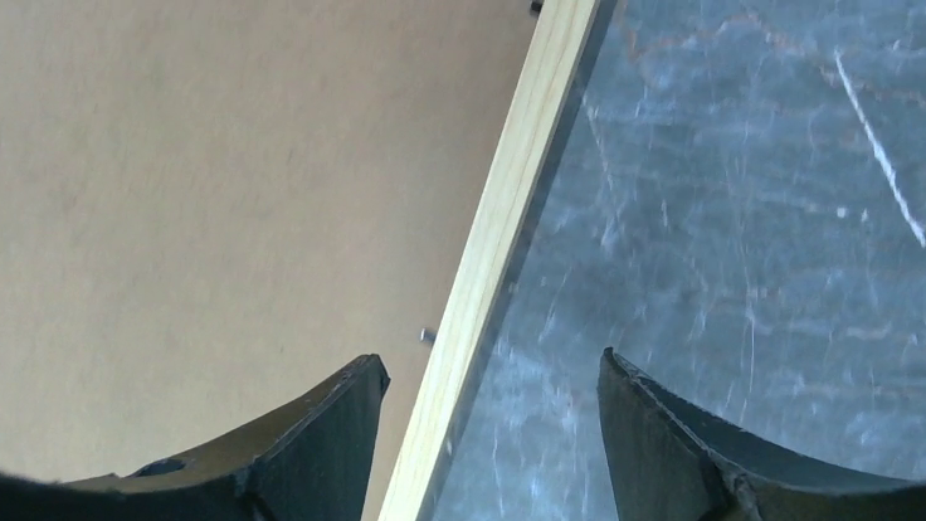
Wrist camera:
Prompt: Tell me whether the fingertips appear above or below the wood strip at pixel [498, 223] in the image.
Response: Below

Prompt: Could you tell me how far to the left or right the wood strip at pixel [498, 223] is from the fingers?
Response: Right: 0.3 cm

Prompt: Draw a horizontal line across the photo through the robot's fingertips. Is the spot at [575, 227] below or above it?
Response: Above

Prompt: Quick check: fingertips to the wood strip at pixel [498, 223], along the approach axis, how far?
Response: 6.7 cm

